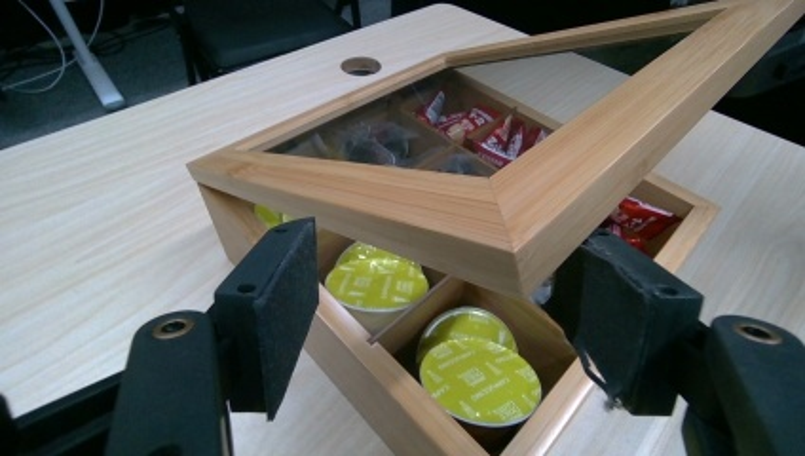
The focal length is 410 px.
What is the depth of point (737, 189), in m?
0.380
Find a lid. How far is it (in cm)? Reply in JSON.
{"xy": [479, 379], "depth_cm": 18.2}
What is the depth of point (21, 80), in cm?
158.0
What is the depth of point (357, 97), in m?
0.313
